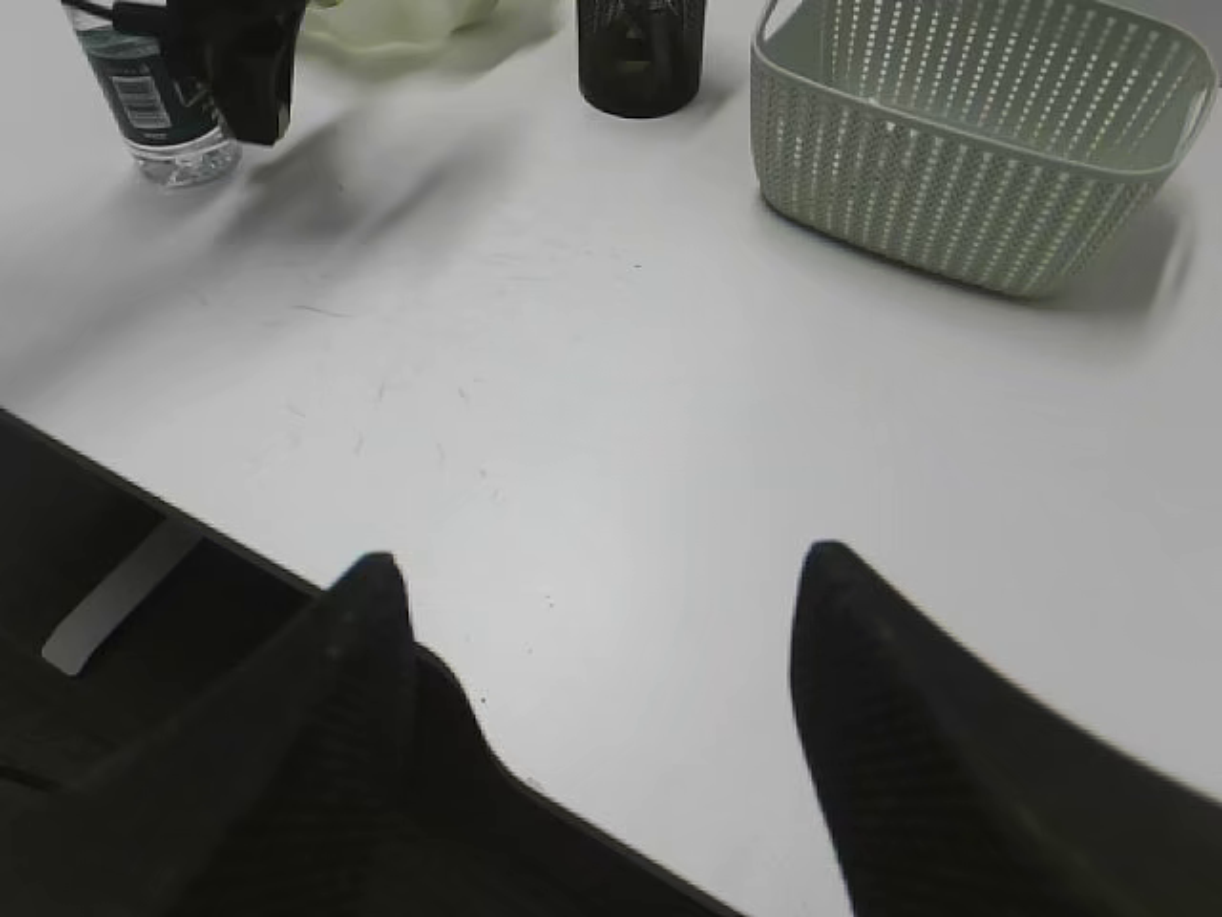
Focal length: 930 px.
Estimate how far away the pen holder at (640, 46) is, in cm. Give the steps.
Actual size ≈ 7.4 cm
Edge pixels: (579, 59), (701, 59)
Size in the image = 701 - 579 = 122 px
Distance from the camera = focal length × actual size / size in the image = 930 × 7.4 / 122 = 56.4 cm
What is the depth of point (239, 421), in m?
0.427
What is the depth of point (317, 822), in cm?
8.5
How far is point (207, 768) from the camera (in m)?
0.072
